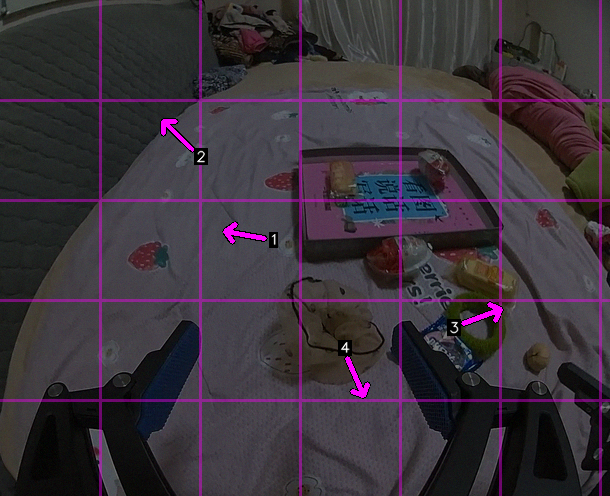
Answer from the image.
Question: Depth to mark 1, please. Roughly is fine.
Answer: about 38 cm

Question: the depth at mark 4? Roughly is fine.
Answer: about 22 cm

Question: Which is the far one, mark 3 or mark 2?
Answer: mark 2

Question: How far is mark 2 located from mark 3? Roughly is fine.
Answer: about 106 cm

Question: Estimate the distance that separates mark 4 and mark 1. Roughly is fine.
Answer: about 29 cm

